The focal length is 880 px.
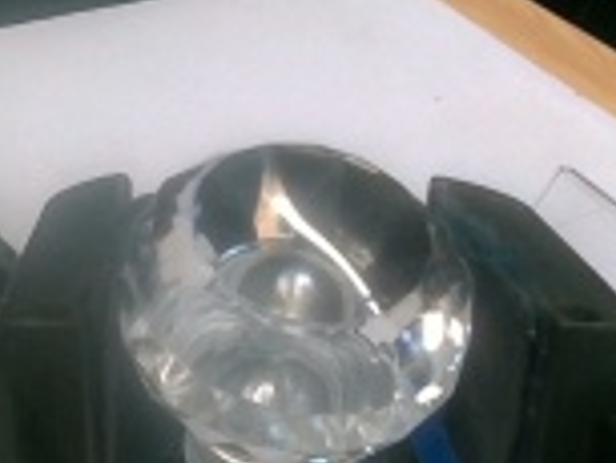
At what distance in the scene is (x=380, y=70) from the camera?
51.7cm

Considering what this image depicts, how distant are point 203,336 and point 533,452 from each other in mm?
31

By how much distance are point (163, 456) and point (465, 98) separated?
0.436 m

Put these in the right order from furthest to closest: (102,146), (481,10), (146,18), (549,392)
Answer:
(481,10) > (146,18) > (102,146) > (549,392)

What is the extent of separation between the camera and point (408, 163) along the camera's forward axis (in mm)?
452

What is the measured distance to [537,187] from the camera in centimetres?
45.3

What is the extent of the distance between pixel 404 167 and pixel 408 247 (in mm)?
364

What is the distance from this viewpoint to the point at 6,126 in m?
0.424

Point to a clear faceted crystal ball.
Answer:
(291, 295)

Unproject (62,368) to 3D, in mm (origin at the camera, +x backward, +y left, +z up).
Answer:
(-73, 21, -12)

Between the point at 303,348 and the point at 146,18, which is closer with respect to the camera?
the point at 303,348

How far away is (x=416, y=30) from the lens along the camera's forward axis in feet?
1.836

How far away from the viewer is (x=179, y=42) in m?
0.509

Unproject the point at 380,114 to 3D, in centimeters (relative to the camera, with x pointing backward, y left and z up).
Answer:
(-48.1, -3.8, 6.3)

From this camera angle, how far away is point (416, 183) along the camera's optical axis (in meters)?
0.440

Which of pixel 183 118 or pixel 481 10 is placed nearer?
pixel 183 118

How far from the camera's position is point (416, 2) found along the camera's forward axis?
58.9cm
